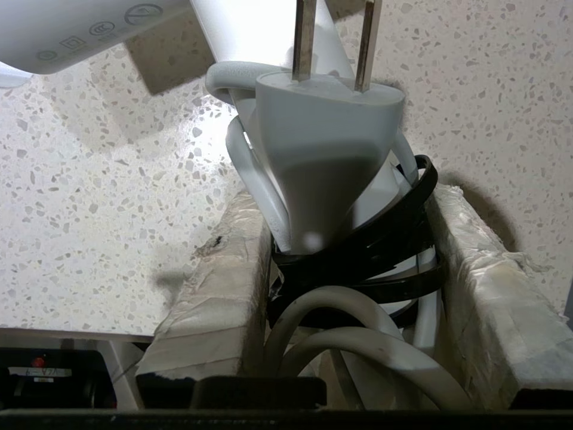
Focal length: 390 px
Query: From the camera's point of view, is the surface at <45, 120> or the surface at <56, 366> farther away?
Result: The surface at <56, 366>
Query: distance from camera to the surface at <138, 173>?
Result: Approx. 21.4 centimeters
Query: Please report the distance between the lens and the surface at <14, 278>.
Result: Approx. 22.2 centimeters
